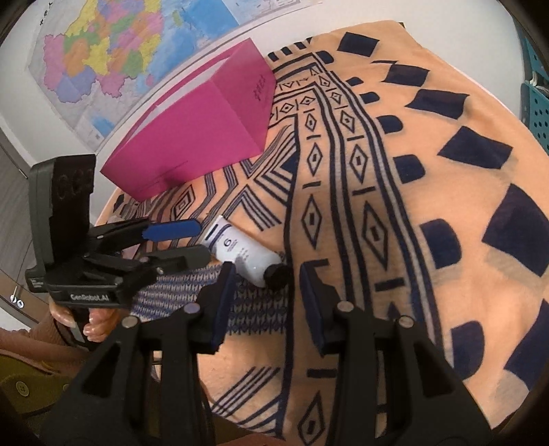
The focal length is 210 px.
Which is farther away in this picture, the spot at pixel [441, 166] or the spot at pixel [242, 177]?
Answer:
the spot at pixel [242, 177]
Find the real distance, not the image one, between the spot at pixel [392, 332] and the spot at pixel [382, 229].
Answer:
about 0.070m
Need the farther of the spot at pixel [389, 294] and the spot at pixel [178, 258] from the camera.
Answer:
the spot at pixel [178, 258]
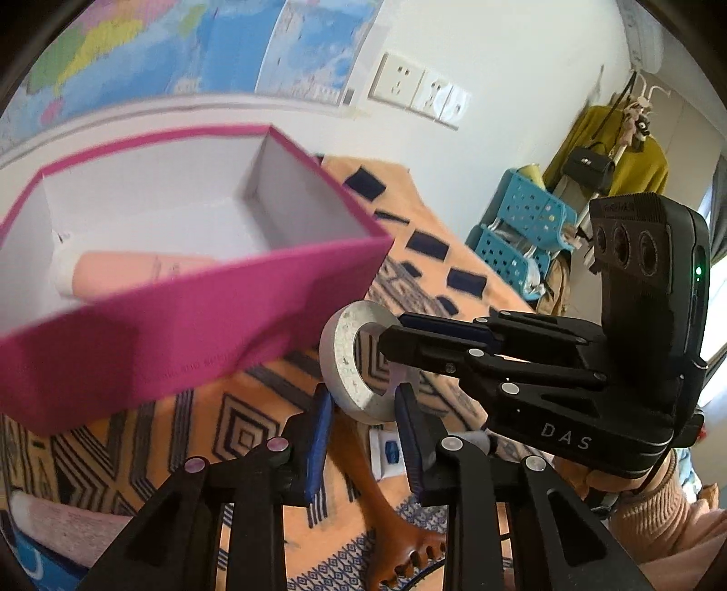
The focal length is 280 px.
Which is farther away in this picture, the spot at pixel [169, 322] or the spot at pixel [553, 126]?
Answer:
the spot at pixel [553, 126]
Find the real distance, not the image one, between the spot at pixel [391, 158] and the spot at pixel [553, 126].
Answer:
about 0.723m
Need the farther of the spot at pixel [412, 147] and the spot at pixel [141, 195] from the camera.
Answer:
the spot at pixel [412, 147]
